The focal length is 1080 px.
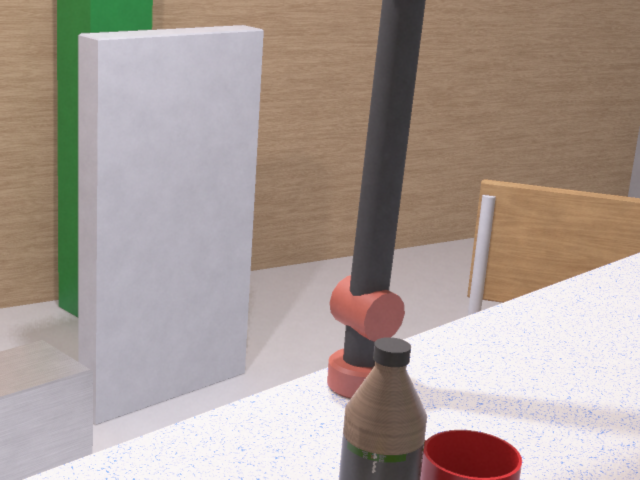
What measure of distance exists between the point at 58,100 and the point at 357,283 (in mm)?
2429

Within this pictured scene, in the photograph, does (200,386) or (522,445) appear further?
(200,386)

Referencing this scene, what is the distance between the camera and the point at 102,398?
288.5 cm

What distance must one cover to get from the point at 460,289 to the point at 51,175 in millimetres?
1562

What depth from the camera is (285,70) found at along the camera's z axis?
3920mm

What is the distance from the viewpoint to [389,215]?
3.840ft

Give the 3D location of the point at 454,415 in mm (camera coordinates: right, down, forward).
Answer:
(150, 195, 1203)

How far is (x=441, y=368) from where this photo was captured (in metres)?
1.319

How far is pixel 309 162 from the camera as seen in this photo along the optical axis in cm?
410.3

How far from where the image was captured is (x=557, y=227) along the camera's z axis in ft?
7.472

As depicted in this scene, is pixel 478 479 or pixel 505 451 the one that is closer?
pixel 478 479

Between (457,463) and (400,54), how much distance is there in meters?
0.417

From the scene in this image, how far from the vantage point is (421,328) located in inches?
145.46

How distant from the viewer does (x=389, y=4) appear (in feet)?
3.634

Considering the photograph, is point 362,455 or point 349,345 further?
point 349,345

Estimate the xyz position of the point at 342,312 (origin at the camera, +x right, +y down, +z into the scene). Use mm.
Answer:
(25, 81, 1214)

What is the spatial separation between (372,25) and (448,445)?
126.83 inches

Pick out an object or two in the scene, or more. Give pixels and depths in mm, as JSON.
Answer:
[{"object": "bottle", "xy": [384, 420], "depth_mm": 863}]
